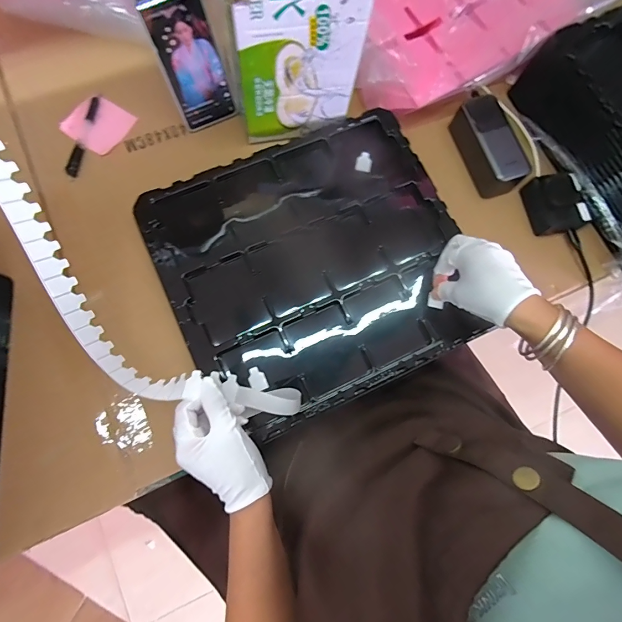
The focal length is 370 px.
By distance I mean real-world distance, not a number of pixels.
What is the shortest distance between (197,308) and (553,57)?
1.882ft

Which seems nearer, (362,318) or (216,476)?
(216,476)

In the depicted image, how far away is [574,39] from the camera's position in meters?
0.482

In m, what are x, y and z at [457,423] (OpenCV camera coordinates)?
(0.141, 0.108, 0.354)

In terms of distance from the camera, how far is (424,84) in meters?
0.482

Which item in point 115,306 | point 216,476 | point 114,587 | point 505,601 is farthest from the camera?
point 114,587

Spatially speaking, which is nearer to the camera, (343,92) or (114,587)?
(343,92)

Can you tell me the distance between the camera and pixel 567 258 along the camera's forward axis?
0.520 m

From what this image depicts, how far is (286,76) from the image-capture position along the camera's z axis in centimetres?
42.7

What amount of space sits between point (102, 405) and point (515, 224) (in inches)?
24.12

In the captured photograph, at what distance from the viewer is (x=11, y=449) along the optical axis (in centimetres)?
42.7

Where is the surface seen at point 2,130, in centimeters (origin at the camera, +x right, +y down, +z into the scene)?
(-41.8, -24.4, 50.0)

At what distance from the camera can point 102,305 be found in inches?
17.44

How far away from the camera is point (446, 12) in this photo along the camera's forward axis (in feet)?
1.689

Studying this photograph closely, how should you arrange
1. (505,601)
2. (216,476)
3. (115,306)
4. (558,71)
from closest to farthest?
(505,601) < (216,476) < (115,306) < (558,71)

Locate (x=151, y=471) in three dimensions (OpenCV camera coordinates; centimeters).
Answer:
(-18.9, 19.0, 43.8)

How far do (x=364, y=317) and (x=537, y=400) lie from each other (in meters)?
0.398

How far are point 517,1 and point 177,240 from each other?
1.938 feet

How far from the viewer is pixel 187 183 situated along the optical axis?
468 mm

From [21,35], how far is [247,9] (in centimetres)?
42.6

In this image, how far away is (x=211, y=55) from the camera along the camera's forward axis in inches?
18.70

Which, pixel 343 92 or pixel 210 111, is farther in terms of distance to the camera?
pixel 210 111

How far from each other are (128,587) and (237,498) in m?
1.029
